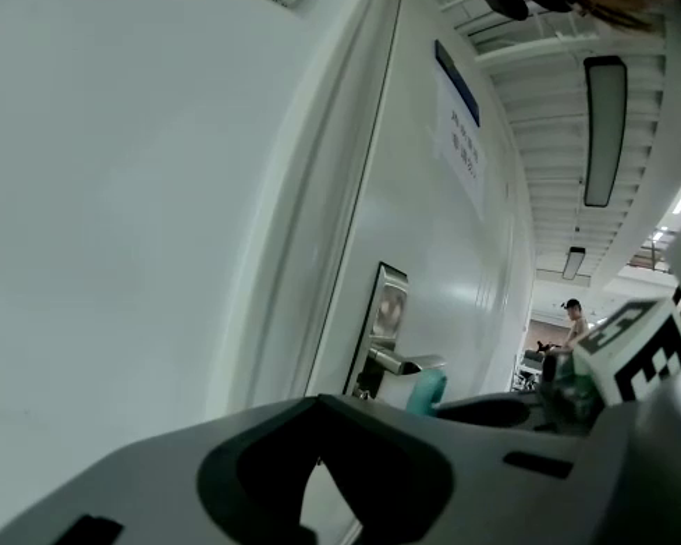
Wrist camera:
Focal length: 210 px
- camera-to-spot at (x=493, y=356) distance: 95.2 cm.
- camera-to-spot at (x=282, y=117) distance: 18.2 cm.
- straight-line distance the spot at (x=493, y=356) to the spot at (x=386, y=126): 119.8 cm.
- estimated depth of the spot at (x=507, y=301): 96.0 cm.
